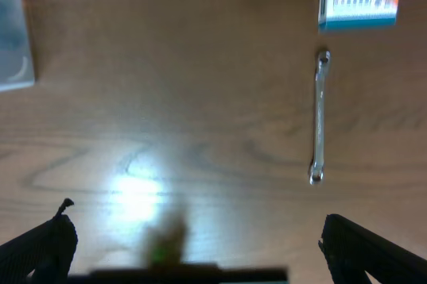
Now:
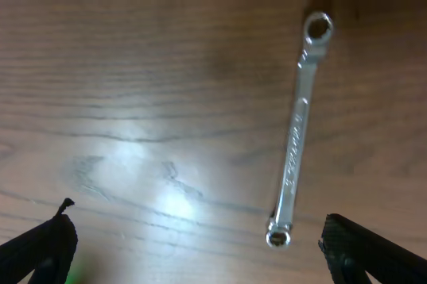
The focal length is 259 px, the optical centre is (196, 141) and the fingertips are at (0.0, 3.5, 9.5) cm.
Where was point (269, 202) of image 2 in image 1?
[308, 155]
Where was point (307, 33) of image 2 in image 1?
[319, 61]
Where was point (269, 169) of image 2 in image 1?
[305, 136]
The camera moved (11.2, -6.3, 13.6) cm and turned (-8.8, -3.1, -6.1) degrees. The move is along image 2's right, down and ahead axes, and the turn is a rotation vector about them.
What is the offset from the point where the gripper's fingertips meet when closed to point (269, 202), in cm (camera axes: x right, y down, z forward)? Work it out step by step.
In image 1: (308, 155)
Lens distortion: small
With the camera's turn undone = (308, 155) rotated by (8.8, 3.1, 6.1) degrees = (325, 128)
Parallax in y = 128 - 202 = -74 px
Pixels from centre = 128 - 141 = -13 px
Depth = (focal length · move down - pixels from centre · move ahead) / parallax = (259 · (-6.3) - (-13) · 13.6) / (-74) = (-1631.7 - (-176.8)) / (-74) = -1454.9 / (-74) = 19.7 cm
Right of the camera = (x - centre x) · depth / focal length = (269 - 196) · 19.7 / 259 = 5.6 cm
Down from the camera = (y - centre y) · depth / focal length = (202 - 141) · 19.7 / 259 = 4.6 cm
Offset = (right, down, depth) - fingertips = (5.6, 4.6, 19.7) - (0.0, 3.5, 9.5) = (5.6, 1.1, 10.2) cm
Between the fingers? no
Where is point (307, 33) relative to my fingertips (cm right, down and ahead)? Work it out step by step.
In image 1: (319, 61)
Lens distortion: small
With the camera's turn undone = (319, 61) rotated by (8.8, 3.1, 6.1) degrees = (356, 28)
Parallax in x = 356 - 307 = 49 px
Pixels from centre = 356 - 196 = 160 px
Depth = (focal length · move right - pixels from centre · move ahead) / parallax = (259 · 11.2 - 160 · 13.6) / 49 = (2900.8 - 2176) / 49 = 724.8 / 49 = 14.8 cm
Right of the camera = (x - centre x) · depth / focal length = (307 - 196) · 14.8 / 259 = 6.3 cm
Down from the camera = (y - centre y) · depth / focal length = (33 - 141) · 14.8 / 259 = -6.2 cm
Offset = (right, down, depth) - fingertips = (6.3, -6.2, 14.8) - (0.0, 3.5, 9.5) = (6.3, -9.7, 5.3) cm
Between the fingers? no
